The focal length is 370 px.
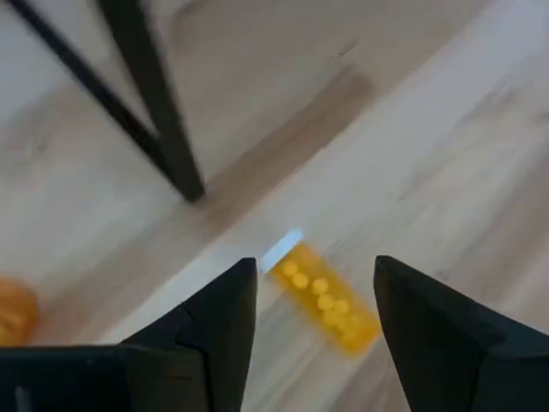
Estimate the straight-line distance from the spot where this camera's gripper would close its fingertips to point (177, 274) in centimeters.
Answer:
9.9

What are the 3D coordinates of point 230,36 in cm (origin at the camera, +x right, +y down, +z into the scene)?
(-2.8, -10.7, 23.4)

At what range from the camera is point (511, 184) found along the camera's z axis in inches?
8.52

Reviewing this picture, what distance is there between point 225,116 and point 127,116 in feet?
0.181

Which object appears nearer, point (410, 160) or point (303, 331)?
point (303, 331)

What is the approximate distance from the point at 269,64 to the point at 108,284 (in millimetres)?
155

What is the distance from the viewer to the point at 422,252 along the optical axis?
0.654 ft

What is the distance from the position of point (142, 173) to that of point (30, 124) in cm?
6.9

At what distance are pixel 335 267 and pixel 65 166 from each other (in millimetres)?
153

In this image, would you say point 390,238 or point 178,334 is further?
point 390,238

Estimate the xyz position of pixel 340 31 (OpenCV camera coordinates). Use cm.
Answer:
(4.3, -11.4, 24.2)

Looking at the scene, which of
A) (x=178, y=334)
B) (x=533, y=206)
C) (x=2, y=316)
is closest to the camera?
(x=178, y=334)

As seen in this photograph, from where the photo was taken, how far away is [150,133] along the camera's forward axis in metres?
0.209

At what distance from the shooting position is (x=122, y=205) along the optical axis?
0.195 m

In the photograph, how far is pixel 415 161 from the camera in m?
0.216

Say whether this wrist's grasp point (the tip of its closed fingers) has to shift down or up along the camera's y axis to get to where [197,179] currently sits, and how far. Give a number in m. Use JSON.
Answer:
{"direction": "up", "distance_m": 0.034}

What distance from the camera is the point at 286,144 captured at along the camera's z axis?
213mm

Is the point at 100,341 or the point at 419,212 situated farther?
the point at 419,212

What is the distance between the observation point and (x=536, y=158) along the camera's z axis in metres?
0.223

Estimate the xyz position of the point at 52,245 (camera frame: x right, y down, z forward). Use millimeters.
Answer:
(-111, 20, 186)

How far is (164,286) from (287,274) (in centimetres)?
6.2

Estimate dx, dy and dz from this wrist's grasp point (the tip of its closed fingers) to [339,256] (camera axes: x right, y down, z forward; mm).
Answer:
(22, 7, 86)

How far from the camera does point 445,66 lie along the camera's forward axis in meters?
0.239

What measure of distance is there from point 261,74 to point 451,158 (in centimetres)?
12.5

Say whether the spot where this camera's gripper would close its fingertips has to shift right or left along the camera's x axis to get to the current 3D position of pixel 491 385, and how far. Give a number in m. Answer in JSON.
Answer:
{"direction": "right", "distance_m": 0.021}

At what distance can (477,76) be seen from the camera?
9.42 inches

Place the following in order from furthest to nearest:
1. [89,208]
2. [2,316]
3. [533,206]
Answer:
1. [533,206]
2. [89,208]
3. [2,316]
